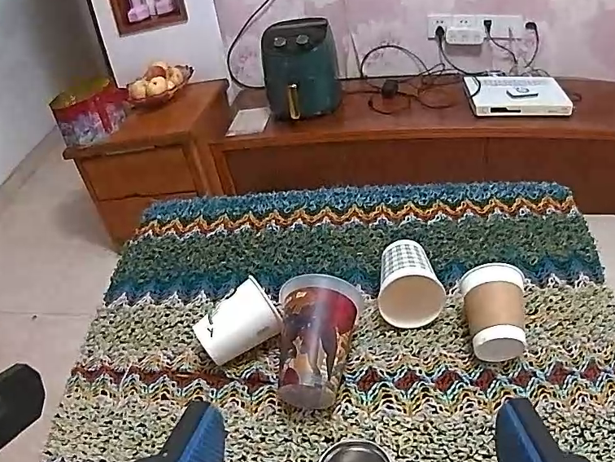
> Before the grasp: does the cup at pixel x=491, y=288 fit within a 100 mm grip aperture?
yes
> What's the end-to-end length of the cup at pixel x=491, y=288? Report lengths in mm.
roughly 101 mm
> Could you estimate how far the cup at pixel x=491, y=288 is from the camera? Report lengths in mm.
roughly 498 mm
